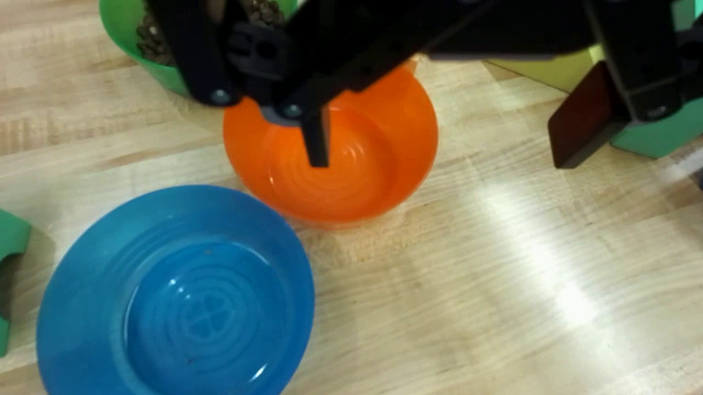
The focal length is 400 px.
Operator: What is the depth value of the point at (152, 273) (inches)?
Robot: 11.6 inches
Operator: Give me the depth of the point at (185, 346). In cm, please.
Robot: 28.3 centimeters
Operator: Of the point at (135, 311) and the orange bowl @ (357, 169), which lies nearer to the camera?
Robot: the point at (135, 311)
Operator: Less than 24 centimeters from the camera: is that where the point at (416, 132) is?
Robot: nope
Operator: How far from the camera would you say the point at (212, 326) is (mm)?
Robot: 290 millimeters
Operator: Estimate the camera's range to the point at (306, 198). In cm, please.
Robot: 34.2 centimeters
